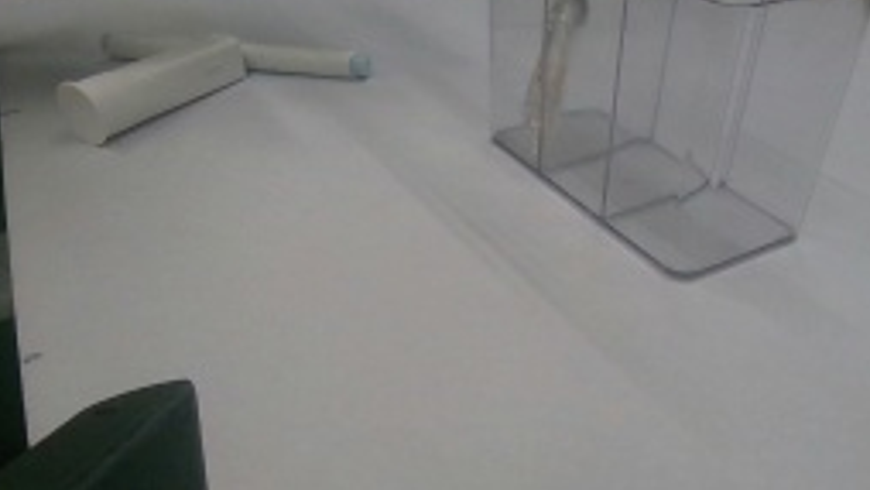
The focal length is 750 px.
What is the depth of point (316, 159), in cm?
31.1
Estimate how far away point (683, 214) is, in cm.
23.2
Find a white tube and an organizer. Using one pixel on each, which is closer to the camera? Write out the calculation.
White tube: pixel (111, 101), depth ≈ 31.5 cm
Organizer: pixel (676, 49), depth ≈ 20.7 cm
Comparison: 20.7 < 31.5
Closer to the camera: organizer
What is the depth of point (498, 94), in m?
0.302
